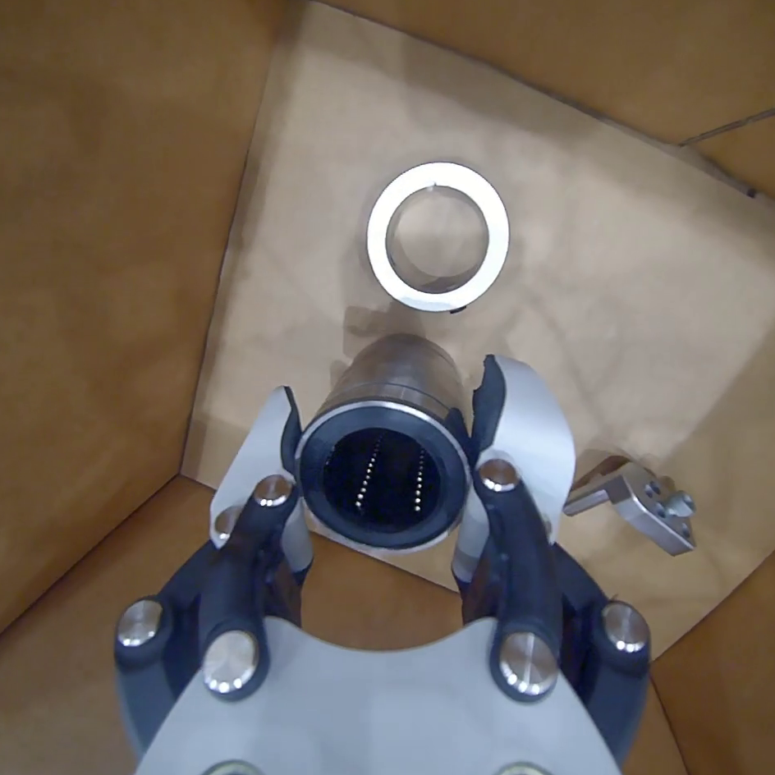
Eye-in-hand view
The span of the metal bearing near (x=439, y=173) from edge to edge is 4.9 centimetres.
